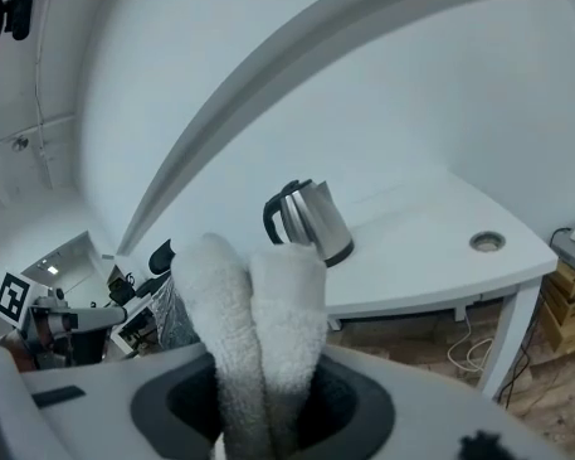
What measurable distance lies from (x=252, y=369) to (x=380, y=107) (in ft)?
2.633

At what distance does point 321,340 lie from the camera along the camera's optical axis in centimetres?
7.3

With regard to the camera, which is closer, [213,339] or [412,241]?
[213,339]

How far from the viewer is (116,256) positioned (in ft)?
8.118

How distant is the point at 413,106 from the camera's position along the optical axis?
54.9 centimetres

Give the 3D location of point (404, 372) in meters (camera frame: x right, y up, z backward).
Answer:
(0.049, -0.056, -0.059)

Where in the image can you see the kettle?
(305, 221)

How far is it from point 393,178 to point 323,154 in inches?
11.42

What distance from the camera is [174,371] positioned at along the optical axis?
0.054 m

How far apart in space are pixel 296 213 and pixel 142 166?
1235 mm

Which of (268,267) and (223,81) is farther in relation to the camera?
(223,81)

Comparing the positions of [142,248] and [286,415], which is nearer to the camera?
[286,415]

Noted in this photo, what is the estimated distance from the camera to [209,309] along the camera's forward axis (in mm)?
71

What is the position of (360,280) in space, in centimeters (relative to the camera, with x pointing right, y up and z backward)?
(14.9, -10.0, -36.9)

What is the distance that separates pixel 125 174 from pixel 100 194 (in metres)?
1.034

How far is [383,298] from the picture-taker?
0.296 metres

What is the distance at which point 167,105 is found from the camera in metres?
0.761

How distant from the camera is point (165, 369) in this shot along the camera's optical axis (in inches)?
2.12
